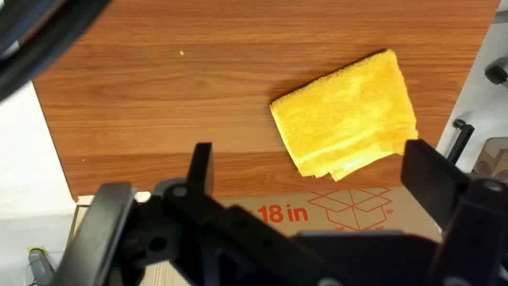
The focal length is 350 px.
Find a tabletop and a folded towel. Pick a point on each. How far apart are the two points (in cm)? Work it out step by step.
Tabletop: at (144, 103), depth ≈ 48.7 cm
Folded towel: at (349, 115), depth ≈ 50.7 cm
Difference in the image plane ≈ 29.0 cm
Depth difference = 50.7 − 48.7 = 2.0 cm
Total distance = √(difference in the image plane² + depth difference²) = √(29.0² + 2.0²) = 29.1 cm
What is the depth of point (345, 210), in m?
0.585
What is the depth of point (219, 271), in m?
0.094
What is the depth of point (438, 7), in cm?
44.2
